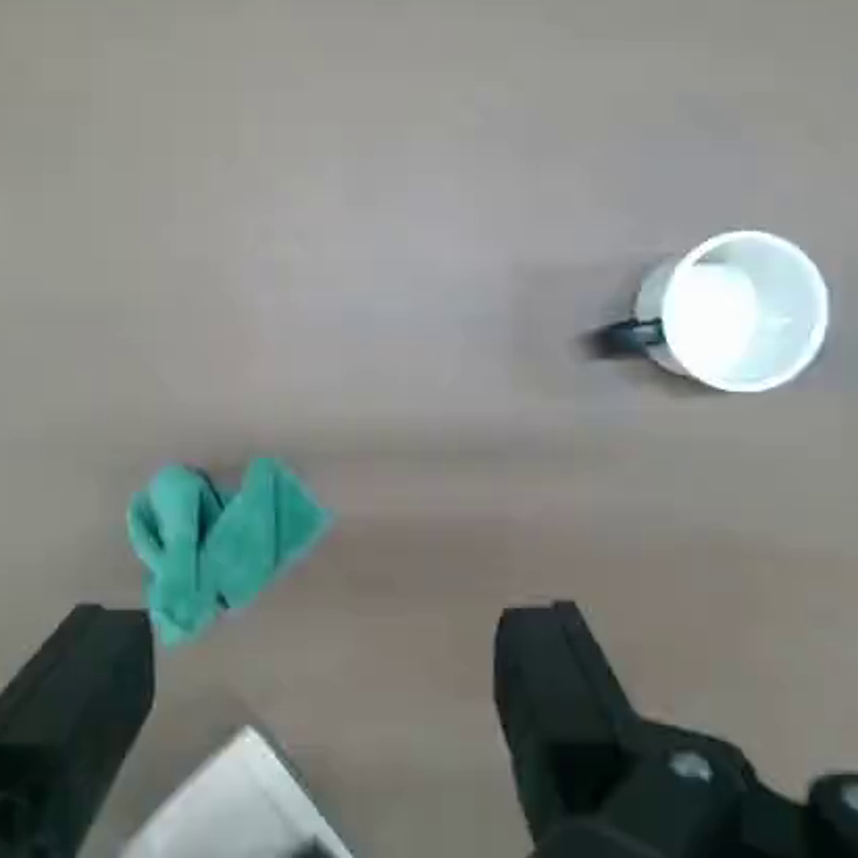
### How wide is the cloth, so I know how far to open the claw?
about 12.7 centimetres

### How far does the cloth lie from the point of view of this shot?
about 54.3 centimetres

